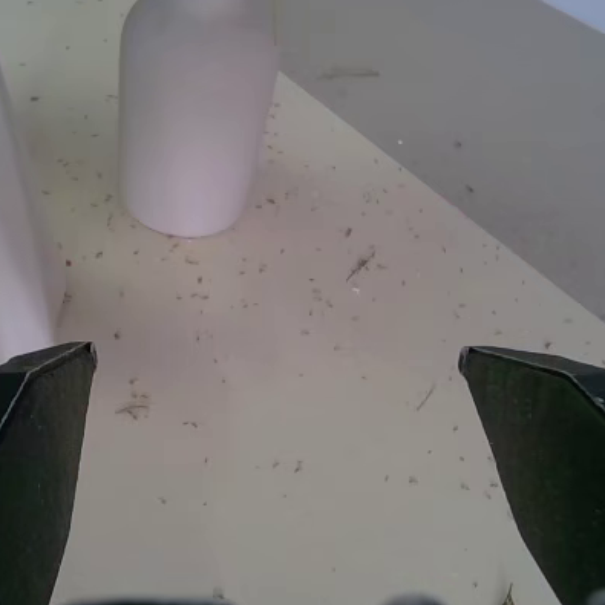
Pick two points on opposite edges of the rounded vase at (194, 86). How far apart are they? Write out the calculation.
Actual size ~ 7.4 cm
Endpoints: (120, 86), (273, 86)
Size in pixels = 273 - 120 = 153 px
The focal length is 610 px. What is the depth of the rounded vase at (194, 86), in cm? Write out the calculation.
Depth = focal length * actual size / size in pixels = 610 * 7.4 / 153 = 29.5 cm
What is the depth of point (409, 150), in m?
0.447
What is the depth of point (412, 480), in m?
0.272
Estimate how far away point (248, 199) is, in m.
0.374
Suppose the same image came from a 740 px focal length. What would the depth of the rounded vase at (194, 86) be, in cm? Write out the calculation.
Depth = focal length * actual size / size in pixels = 740 * 7.4 / 153 = 35.8 cm
